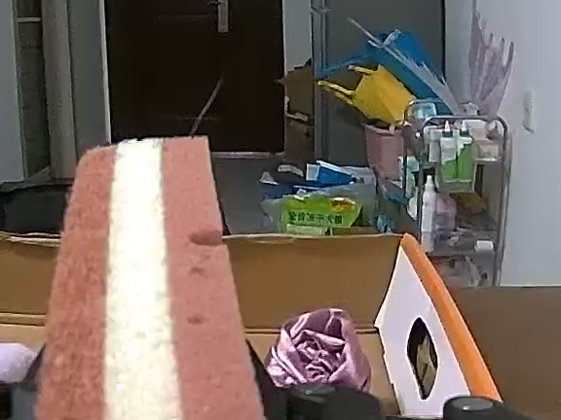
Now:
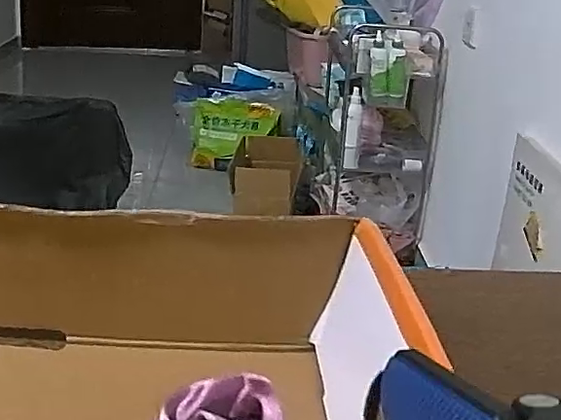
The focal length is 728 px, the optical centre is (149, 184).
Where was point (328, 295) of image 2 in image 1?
[385, 291]
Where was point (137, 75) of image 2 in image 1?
[226, 177]
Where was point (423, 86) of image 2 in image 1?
[490, 171]
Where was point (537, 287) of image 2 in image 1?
[551, 296]
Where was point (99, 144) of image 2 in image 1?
hidden
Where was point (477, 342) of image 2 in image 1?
[496, 327]
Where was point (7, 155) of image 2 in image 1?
hidden
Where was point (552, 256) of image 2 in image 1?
out of view
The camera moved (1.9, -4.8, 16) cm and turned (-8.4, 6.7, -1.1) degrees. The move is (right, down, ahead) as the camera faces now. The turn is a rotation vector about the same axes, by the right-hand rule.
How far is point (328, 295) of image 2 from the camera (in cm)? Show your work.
Match in image 1: (385, 291)
Lens distortion: too large to triangulate
Depth by eye ≈ 32.6 cm
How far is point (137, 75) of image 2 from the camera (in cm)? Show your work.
Match in image 1: (226, 177)
Lens distortion: small
Without the rotation = (226, 177) rotated by (8.4, -6.7, 1.1) degrees = (142, 70)
Parallax in x = 142 - 137 = 5 px, too small to triangulate
Depth by eye ≈ 417.3 cm
